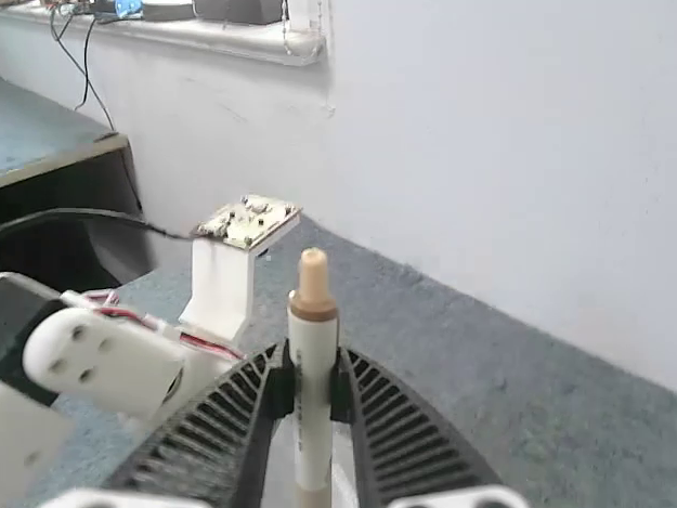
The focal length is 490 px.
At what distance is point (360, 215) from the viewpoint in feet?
2.119

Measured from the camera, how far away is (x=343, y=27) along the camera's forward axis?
0.549 m

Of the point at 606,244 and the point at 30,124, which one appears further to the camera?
the point at 30,124

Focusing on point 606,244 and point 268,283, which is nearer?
point 606,244

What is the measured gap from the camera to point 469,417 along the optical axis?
0.431 metres

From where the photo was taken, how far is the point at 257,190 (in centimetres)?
80.2

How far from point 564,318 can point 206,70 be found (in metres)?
0.617

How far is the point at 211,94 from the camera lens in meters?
0.779

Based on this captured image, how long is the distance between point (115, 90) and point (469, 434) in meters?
0.981

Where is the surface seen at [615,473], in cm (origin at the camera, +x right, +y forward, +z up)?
(21.8, 38.0, -17.3)

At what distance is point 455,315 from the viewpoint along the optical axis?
1.757 feet

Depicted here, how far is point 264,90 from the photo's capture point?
68.3 cm

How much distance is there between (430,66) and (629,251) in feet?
0.831

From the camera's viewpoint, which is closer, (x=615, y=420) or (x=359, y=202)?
(x=615, y=420)

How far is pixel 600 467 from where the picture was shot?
1.266ft

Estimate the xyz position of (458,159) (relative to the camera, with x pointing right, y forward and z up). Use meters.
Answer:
(0.124, 0.503, 0.097)

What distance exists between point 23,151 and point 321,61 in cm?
85.0
